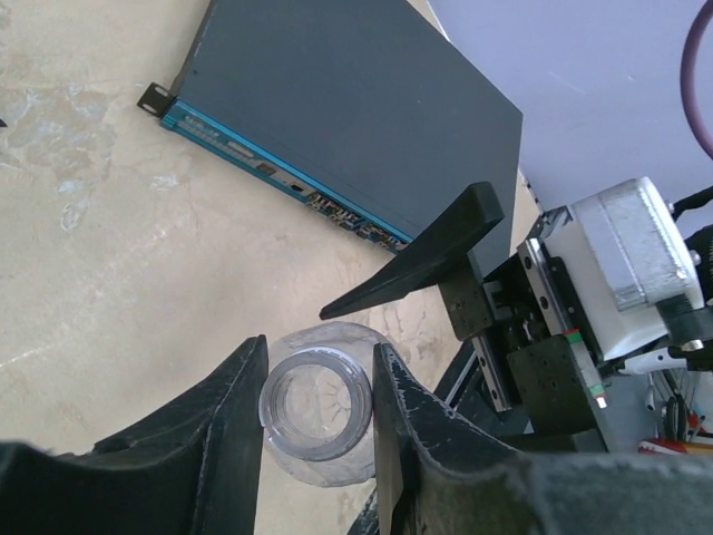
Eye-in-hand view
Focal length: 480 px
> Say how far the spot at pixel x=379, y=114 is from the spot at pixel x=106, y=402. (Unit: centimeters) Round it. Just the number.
38
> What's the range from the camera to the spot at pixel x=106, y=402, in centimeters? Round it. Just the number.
34
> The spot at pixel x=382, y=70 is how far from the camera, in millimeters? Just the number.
531
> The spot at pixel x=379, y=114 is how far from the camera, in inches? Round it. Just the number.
20
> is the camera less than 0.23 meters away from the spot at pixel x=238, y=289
No.
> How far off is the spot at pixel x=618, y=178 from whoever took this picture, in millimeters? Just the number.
744
